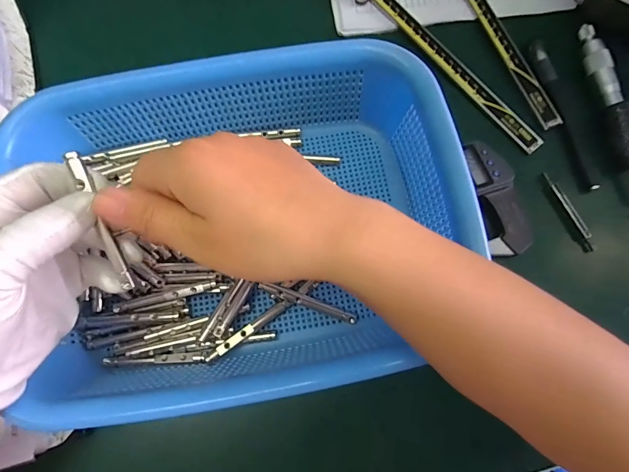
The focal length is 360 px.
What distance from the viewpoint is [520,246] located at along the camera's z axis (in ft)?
0.861

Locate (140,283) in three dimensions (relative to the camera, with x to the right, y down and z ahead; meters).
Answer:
(-0.125, 0.034, 0.258)

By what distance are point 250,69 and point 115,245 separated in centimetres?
14.4

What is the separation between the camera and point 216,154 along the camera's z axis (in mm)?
156

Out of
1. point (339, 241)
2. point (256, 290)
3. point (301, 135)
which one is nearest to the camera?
point (339, 241)

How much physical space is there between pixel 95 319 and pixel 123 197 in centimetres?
13.9

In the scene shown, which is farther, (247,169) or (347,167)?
(347,167)

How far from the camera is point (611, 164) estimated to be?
0.923 feet

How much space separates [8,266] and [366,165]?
234mm

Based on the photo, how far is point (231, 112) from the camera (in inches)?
10.88

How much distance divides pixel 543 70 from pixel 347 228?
27.2 centimetres

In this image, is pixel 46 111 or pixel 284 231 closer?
pixel 284 231

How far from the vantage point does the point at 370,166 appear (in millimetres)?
293

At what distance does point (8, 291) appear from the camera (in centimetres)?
15.4

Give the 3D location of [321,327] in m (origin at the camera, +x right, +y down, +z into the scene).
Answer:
(0.005, 0.067, 0.262)

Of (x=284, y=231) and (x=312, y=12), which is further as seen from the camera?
(x=312, y=12)

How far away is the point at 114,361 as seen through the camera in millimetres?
252

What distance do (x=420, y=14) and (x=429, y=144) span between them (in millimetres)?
166

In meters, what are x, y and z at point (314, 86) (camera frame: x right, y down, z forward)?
(0.000, -0.109, 0.262)

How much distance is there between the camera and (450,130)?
0.222 meters

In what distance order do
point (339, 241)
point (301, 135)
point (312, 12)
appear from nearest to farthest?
point (339, 241)
point (301, 135)
point (312, 12)

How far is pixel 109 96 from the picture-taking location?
24.4 cm

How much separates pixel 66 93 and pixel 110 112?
0.027 meters
